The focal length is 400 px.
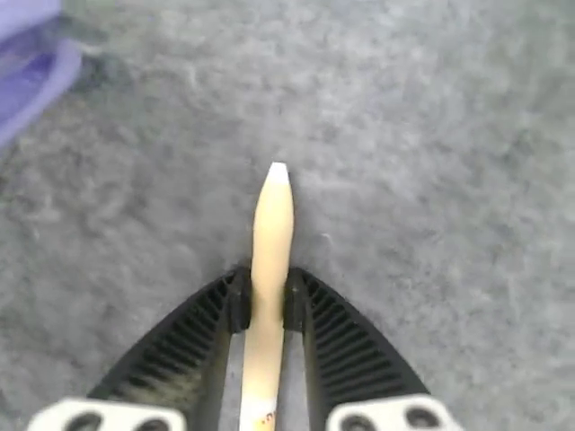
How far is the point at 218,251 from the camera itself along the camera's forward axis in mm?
118

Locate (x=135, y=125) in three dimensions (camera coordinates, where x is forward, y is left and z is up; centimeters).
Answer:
(11.3, 4.5, 2.5)

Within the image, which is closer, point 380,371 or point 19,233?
point 380,371

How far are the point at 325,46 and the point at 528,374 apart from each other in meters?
0.113

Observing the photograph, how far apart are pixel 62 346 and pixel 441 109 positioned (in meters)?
0.130

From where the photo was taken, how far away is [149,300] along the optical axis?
0.394 feet

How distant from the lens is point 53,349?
122 mm

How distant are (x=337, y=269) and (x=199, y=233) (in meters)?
0.042

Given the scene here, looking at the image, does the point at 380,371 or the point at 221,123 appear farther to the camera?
the point at 221,123

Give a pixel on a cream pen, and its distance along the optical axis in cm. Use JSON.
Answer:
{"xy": [271, 225], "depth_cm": 11.2}

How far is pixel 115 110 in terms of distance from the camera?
0.113 metres

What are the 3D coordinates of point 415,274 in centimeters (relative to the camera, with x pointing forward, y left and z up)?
(11.8, -3.5, -1.7)

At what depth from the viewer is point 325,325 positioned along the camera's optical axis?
0.103m

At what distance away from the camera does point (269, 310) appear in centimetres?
11.5

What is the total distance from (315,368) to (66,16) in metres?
0.112

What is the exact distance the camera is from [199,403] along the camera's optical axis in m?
0.078

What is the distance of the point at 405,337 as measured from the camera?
121 millimetres

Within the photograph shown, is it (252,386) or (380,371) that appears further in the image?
(252,386)
